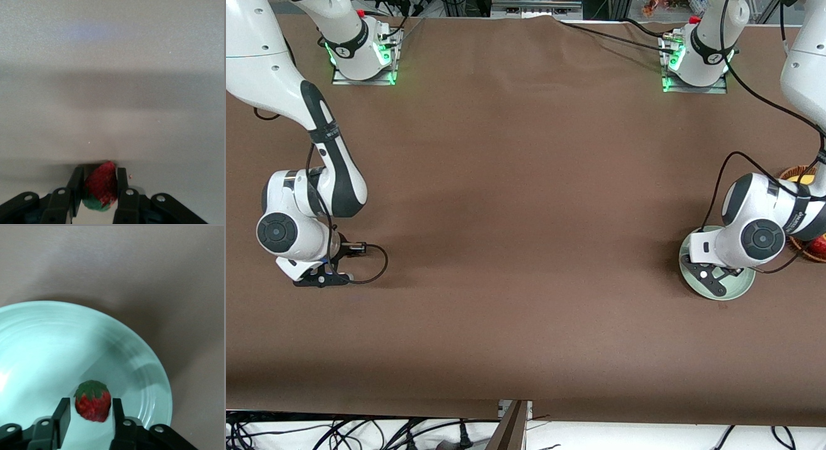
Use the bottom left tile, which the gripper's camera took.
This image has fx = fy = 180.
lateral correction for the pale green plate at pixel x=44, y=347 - Left 4 centimeters.
